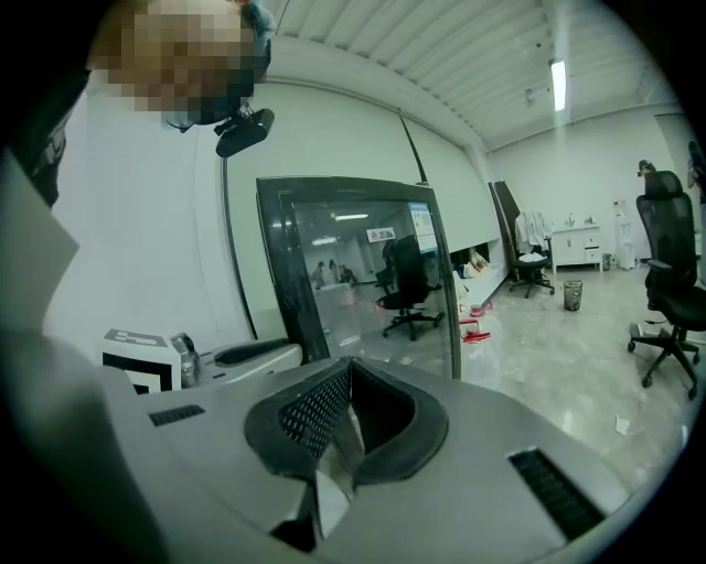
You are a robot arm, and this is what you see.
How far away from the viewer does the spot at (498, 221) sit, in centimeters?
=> The camera is 231.9 centimeters from the spot at (498, 221).
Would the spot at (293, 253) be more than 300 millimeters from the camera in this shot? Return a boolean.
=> false
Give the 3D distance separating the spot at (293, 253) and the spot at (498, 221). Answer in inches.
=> They're about 138.0 inches apart.
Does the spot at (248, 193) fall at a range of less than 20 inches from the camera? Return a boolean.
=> false
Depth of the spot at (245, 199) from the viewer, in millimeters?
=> About 792 millimeters from the camera.
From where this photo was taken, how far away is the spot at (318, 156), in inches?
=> I'd say 39.8 inches.
